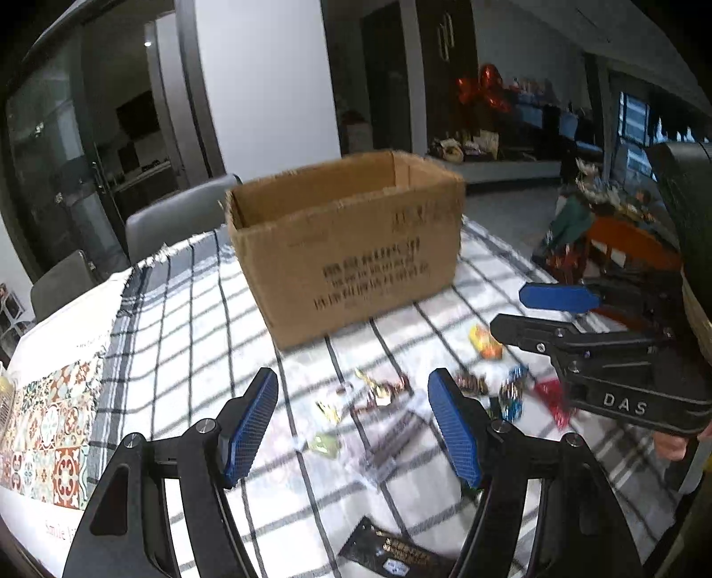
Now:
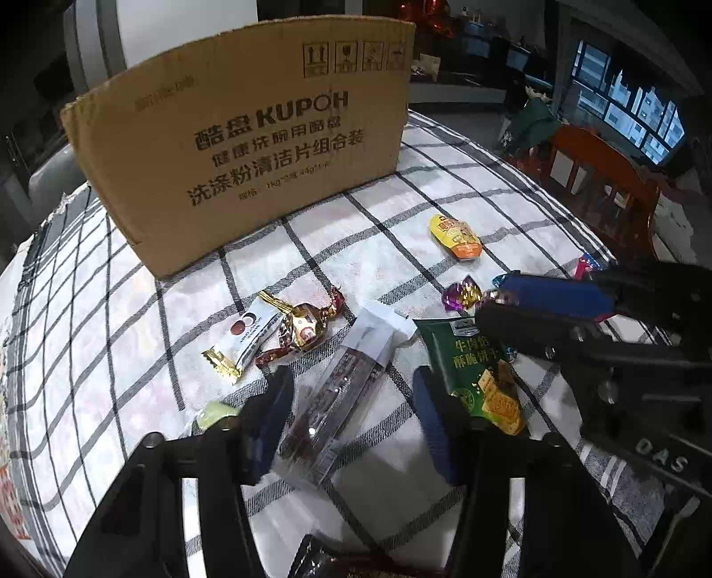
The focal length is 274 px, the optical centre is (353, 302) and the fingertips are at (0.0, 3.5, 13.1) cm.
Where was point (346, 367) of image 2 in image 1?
[405, 419]
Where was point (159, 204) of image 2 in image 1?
[294, 306]
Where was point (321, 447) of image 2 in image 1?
[384, 462]
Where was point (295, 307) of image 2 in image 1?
[378, 383]
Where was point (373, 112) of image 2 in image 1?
[435, 250]
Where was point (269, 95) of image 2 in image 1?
[370, 244]
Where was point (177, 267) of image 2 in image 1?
[293, 343]
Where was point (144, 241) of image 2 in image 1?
[277, 326]
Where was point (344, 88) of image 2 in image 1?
[417, 237]
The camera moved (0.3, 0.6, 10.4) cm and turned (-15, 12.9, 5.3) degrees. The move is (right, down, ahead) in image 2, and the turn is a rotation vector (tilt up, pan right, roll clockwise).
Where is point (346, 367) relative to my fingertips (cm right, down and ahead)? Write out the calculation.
In image 1: (405, 419)
Lens distortion: too large to triangulate
Depth ≈ 13.2 cm
Right of the camera = (x − centre x) × depth ÷ focal length = (346 − 353) × 13.2 ÷ 274 = -0.3 cm
Down from the camera = (y − centre y) × depth ÷ focal length = (367 − 302) × 13.2 ÷ 274 = 3.1 cm
Offset = (right, down, depth) − fingertips = (-0.3, 3.1, 13.2) − (0.0, 3.5, 13.1) = (-0.3, -0.4, 0.1) cm
If I closed now, would that point be between the fingertips? yes
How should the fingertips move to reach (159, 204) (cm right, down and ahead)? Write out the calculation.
In image 1: (294, 306)
Lens distortion: too large to triangulate
Depth ≈ 12.7 cm
Right of the camera ≈ -11.7 cm
Down from the camera ≈ -5.9 cm
Offset = (right, down, depth) − fingertips = (-11.7, -5.9, 12.7) − (0.0, 3.5, 13.1) = (-11.7, -9.4, -0.4) cm
If I closed now, would that point be between the fingertips? no
